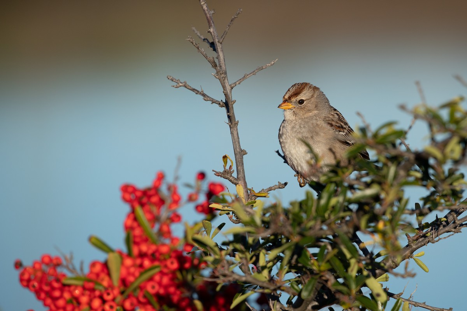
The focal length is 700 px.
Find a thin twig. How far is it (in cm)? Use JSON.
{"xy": [194, 91], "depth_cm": 52.7}
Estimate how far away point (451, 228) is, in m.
0.491
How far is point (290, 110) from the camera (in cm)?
75.4
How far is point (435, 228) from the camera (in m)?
0.501
